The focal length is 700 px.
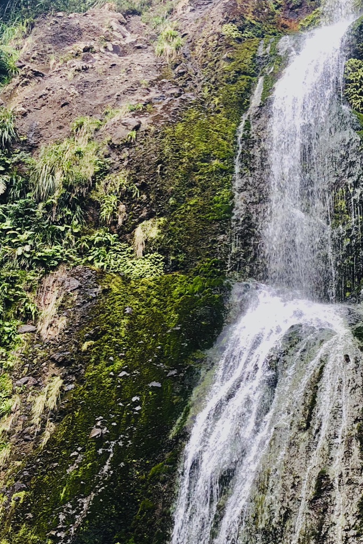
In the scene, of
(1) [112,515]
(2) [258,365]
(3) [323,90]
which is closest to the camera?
(1) [112,515]

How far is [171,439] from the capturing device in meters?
9.29

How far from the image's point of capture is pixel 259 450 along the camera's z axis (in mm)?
8601

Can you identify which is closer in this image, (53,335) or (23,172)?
(53,335)

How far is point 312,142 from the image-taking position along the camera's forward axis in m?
14.1

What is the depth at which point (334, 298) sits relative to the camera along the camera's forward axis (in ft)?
39.5

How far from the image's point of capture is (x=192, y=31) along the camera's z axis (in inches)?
758

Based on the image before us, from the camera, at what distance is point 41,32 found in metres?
19.7

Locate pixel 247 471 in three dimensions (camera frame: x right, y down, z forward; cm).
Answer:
(82, 249, 844)

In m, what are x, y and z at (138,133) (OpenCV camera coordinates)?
(-0.90, -2.90, 14.98)

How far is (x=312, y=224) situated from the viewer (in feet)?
42.4

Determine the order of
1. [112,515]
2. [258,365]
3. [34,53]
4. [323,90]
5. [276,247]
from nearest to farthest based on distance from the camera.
[112,515], [258,365], [276,247], [323,90], [34,53]

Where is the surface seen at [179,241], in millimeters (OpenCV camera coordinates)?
(-28, -544, 13037)

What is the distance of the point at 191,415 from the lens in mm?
9585

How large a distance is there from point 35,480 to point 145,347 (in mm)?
2622

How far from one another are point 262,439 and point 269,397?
784 mm

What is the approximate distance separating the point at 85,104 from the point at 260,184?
4851 mm

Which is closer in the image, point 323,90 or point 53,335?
point 53,335

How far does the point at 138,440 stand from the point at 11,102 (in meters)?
10.1

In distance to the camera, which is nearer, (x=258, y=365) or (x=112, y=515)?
(x=112, y=515)

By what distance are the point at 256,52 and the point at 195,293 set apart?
8402 mm

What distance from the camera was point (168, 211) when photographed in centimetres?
1350

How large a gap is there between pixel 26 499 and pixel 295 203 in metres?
7.41
